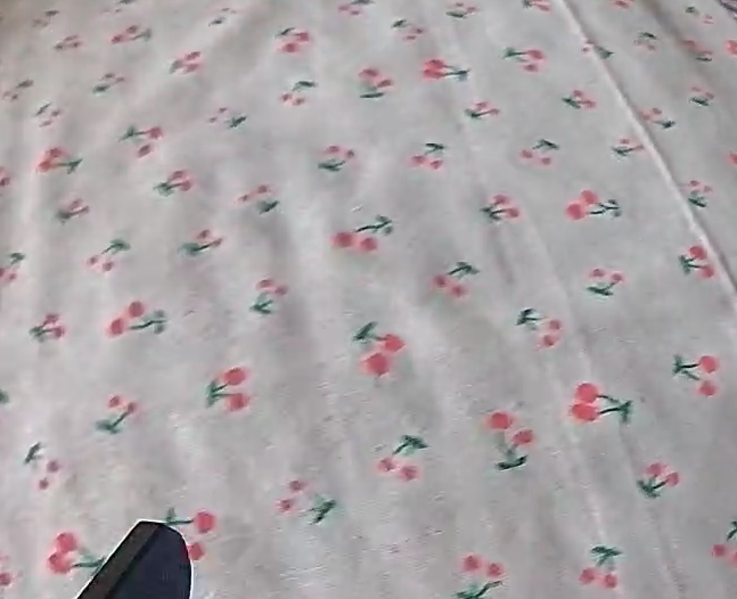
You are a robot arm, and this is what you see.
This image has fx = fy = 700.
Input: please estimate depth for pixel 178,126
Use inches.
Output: From the lens, pixel 178,126 is about 10.0 inches away.
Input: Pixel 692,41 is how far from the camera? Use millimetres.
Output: Looking through the camera, pixel 692,41 is about 290 millimetres away.
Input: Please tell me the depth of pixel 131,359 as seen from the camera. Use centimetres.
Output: From the lens, pixel 131,359 is about 20.3 centimetres away.
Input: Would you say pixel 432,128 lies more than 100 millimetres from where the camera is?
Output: Yes.
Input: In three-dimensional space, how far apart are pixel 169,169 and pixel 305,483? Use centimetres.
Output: Measured in 3D, the distance from pixel 169,169 to pixel 305,483 is 12.5 centimetres.
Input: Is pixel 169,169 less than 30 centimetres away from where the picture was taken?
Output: Yes.
